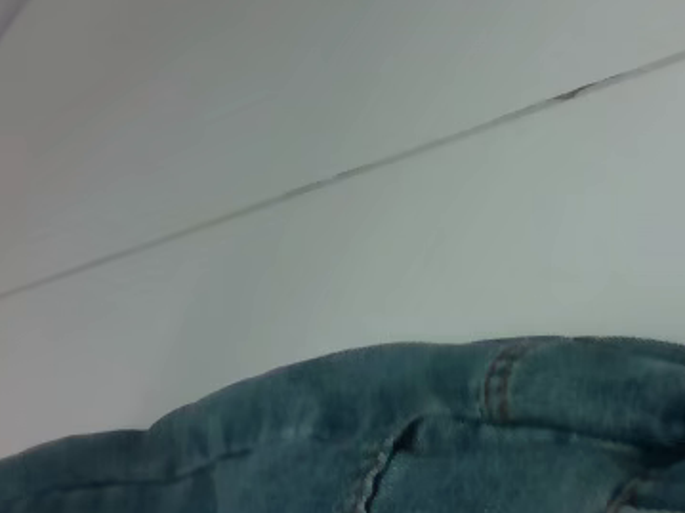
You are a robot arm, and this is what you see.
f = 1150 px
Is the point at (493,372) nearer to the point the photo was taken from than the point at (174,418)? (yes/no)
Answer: yes
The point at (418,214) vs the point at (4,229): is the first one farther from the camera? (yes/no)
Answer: no
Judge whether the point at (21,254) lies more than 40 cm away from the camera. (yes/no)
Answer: yes
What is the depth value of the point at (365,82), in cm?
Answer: 54.6
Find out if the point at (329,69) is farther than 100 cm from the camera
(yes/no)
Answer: no
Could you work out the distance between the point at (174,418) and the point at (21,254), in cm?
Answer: 31.1
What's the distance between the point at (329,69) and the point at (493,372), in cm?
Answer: 33.0
